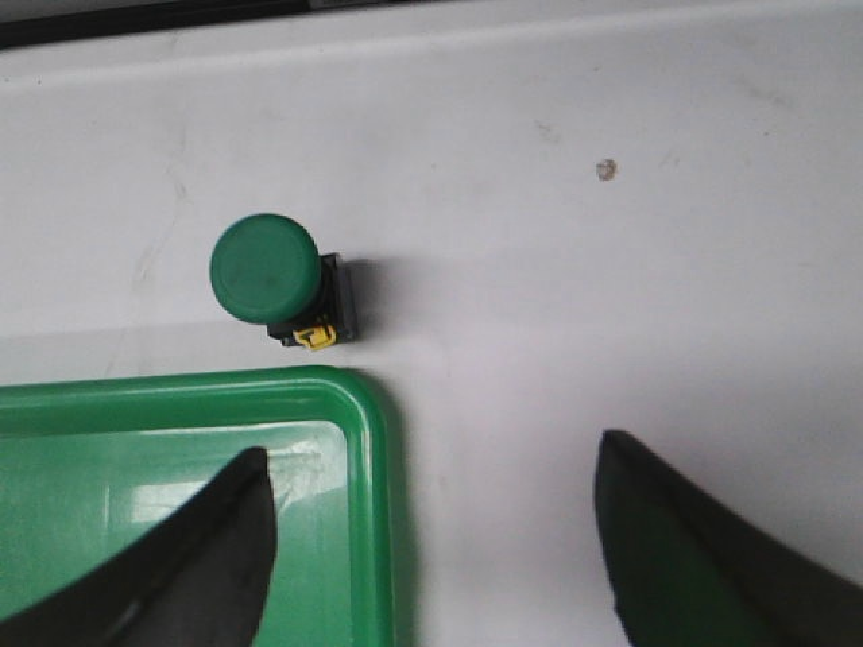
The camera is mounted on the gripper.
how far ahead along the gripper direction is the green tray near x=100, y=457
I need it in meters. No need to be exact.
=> 0.16 meters
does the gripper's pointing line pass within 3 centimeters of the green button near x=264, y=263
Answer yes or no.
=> no
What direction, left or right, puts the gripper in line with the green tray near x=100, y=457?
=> left
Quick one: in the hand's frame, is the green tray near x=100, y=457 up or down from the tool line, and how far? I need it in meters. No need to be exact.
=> down by 0.10 meters
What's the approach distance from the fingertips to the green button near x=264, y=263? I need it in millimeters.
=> 123 millimeters
